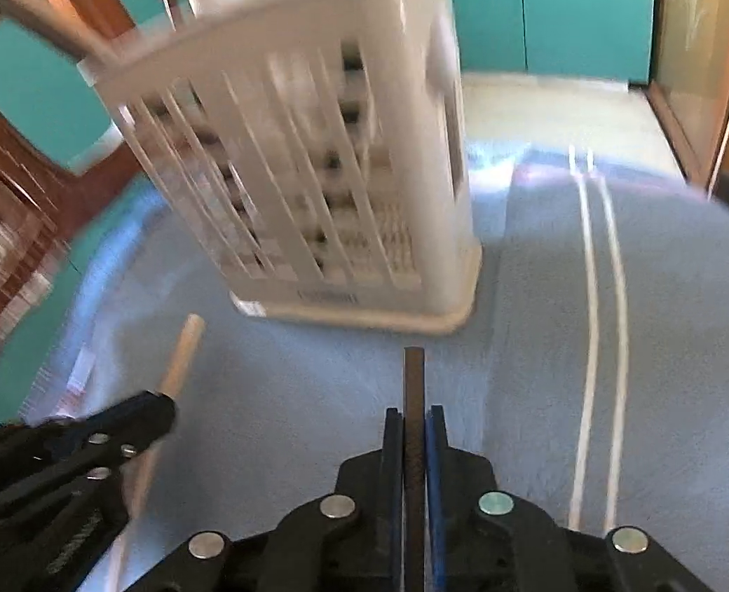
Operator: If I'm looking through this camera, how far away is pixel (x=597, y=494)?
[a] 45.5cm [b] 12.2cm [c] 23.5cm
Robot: b
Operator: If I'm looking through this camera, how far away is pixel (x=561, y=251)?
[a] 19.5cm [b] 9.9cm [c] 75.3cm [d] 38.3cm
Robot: a
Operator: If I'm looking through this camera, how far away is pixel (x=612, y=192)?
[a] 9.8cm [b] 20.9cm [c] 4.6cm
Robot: b
